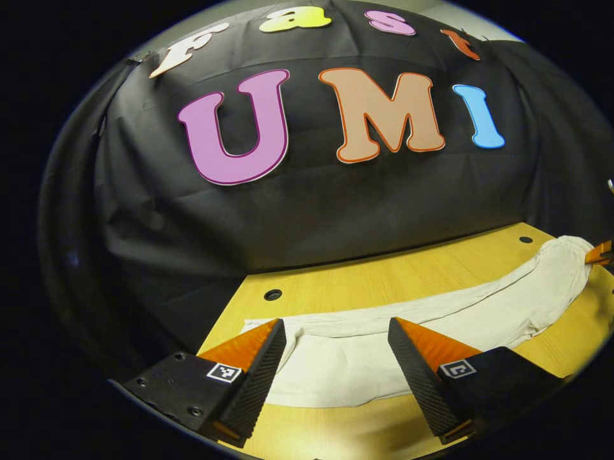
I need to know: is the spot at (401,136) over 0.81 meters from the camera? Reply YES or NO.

NO

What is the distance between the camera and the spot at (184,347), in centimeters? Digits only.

63.8

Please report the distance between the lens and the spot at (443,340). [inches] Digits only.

3.3

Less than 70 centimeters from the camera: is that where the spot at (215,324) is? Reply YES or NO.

YES

